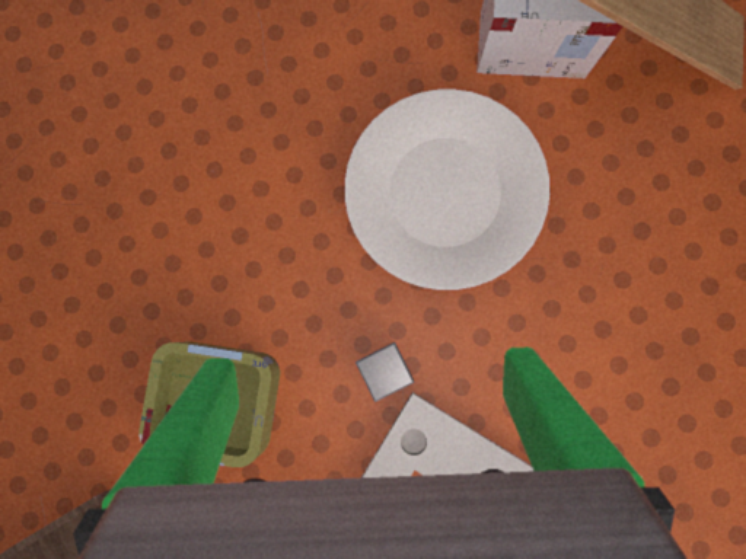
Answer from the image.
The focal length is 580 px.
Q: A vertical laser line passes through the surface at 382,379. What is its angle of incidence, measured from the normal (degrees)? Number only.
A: 0
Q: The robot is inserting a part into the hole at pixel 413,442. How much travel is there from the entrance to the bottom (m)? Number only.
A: 0.008
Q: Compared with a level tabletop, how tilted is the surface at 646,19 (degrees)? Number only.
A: 36
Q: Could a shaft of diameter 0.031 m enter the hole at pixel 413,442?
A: nope
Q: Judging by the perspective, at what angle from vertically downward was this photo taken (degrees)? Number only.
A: 5
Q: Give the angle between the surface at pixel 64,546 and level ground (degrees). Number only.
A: 0
